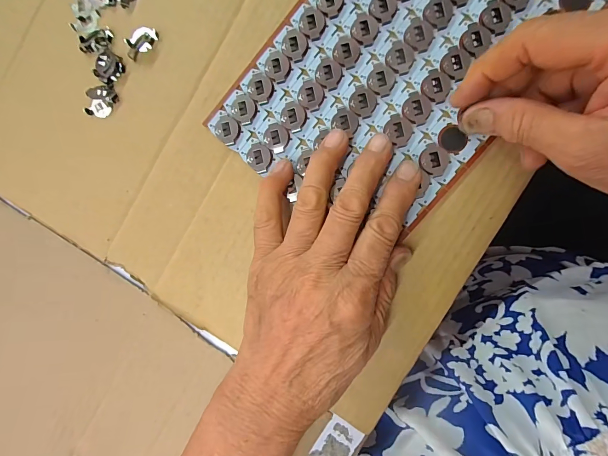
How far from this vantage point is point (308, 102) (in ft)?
0.720

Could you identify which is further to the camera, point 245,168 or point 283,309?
point 245,168

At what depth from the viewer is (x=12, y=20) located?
0.832ft

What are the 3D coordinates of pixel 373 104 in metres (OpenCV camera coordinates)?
(0.045, -0.081, 0.214)

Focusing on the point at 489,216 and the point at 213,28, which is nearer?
the point at 489,216

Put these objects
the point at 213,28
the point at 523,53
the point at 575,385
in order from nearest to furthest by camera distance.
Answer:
the point at 523,53
the point at 575,385
the point at 213,28

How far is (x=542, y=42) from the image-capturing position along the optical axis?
149 mm

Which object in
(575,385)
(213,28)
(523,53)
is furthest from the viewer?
(213,28)

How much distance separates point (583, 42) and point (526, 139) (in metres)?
0.046

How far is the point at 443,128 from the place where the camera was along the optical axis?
21.2 cm

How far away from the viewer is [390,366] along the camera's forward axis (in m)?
0.221

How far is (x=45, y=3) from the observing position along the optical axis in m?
0.251

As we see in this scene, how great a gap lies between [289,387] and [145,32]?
25.9cm

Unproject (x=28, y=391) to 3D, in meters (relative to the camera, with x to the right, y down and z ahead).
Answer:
(-0.386, 0.230, 0.460)

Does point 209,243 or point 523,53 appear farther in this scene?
point 209,243

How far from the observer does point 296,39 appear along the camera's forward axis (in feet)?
0.719

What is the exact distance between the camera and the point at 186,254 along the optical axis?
236 millimetres

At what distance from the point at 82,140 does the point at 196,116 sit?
0.149 m

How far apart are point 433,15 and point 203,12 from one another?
0.519ft

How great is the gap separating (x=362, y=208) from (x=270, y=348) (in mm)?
95

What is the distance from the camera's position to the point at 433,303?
0.217 metres

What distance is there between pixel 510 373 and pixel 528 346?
0.083ft

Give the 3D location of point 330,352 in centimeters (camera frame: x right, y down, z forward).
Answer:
(1.4, 6.7, 17.7)
